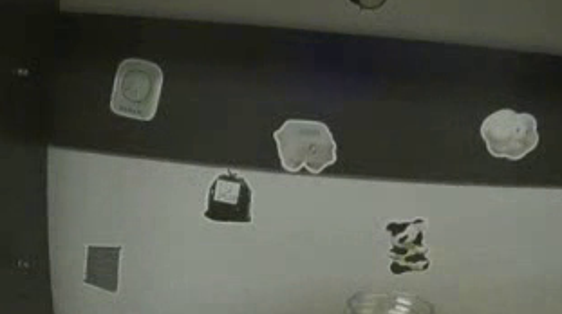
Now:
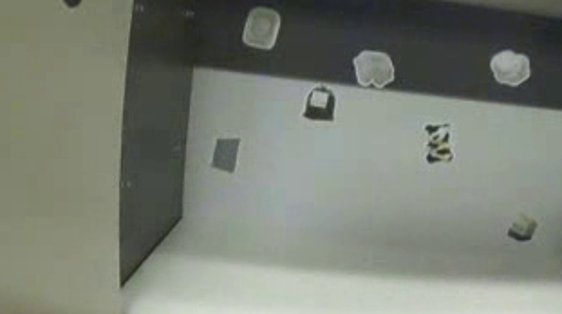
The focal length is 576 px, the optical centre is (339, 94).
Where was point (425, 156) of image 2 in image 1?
[388, 265]
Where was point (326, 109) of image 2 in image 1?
[237, 205]
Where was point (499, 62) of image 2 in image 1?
[493, 126]
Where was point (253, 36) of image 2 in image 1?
[126, 102]
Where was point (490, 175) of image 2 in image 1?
[485, 292]
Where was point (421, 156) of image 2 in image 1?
[383, 265]
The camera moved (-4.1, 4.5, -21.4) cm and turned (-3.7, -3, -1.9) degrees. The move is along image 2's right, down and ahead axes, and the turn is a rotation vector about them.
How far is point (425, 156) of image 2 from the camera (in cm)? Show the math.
In image 1: (388, 265)
Lens distortion: too large to triangulate
Depth by eye ~ 63.7 cm
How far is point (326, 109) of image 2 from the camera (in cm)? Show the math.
In image 1: (237, 205)
Lens distortion: too large to triangulate
Depth by eye ~ 63.4 cm
